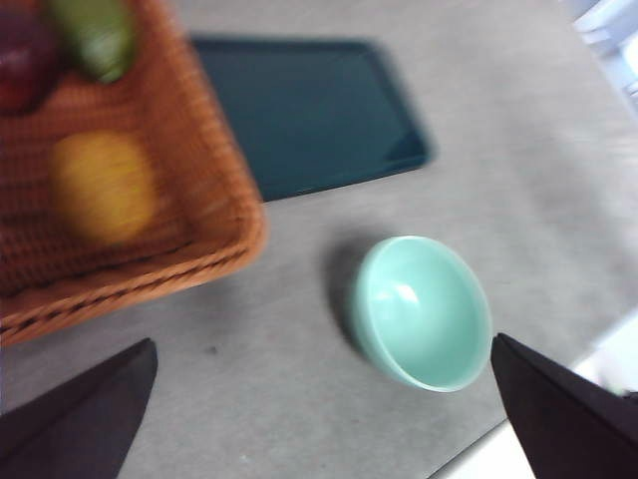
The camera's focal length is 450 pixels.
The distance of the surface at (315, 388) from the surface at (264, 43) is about 31.9 centimeters.
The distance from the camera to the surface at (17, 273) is 26.5 centimeters.
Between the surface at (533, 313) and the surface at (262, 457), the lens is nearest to the surface at (262, 457).
